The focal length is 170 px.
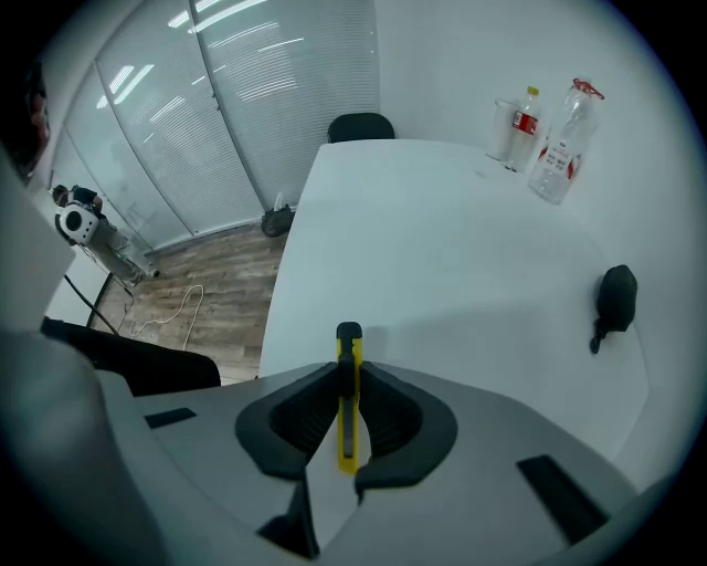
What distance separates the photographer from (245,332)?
3.460 ft

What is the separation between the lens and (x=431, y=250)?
0.645ft

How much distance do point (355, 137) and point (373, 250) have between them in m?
1.191

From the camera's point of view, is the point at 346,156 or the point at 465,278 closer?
the point at 465,278

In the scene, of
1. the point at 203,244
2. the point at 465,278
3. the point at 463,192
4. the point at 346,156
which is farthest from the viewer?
the point at 203,244

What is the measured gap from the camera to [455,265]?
0.602 feet

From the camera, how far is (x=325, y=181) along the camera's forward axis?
0.986 ft

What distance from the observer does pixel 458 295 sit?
165mm

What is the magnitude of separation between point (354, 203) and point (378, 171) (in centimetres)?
12.6

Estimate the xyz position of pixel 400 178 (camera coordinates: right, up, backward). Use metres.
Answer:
(0.091, 0.198, -0.287)

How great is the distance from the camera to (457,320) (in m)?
0.153

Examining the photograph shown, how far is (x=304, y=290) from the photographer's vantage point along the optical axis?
0.600 ft

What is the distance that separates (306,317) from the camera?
0.166 m

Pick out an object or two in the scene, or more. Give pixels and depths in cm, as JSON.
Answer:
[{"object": "white table", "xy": [442, 255], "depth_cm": 19.2}, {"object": "yellow utility knife", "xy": [347, 399], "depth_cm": 9.5}]

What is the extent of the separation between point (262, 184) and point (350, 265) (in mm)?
1624

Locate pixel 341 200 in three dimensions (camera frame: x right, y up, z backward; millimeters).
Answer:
(-19, 133, -260)

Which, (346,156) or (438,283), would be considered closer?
(438,283)

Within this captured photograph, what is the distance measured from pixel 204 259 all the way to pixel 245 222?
0.620 meters
